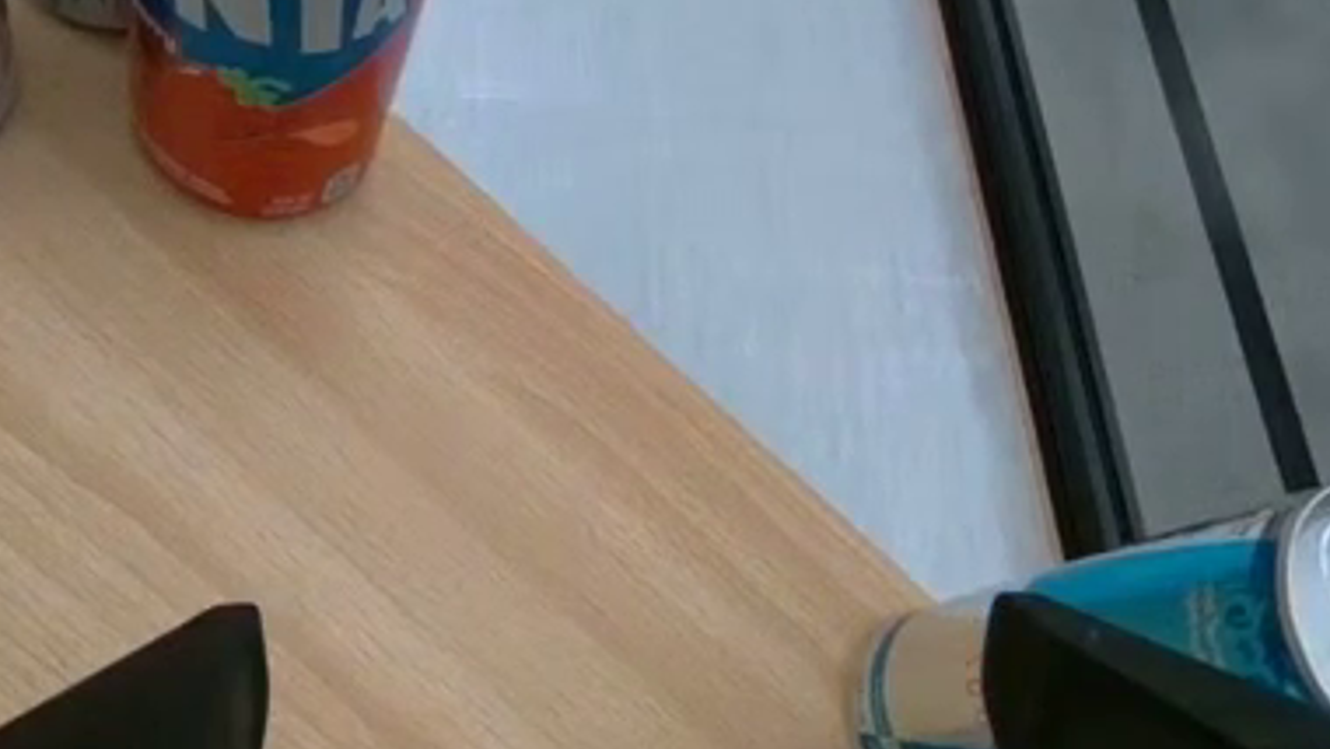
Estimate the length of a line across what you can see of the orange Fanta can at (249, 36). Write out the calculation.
True size ≈ 6.1 cm
Edges: (138, 36), (411, 36)
Size in the image = 411 − 138 = 273 px
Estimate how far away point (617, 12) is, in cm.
42.4
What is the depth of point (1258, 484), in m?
1.617
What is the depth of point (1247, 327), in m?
1.706
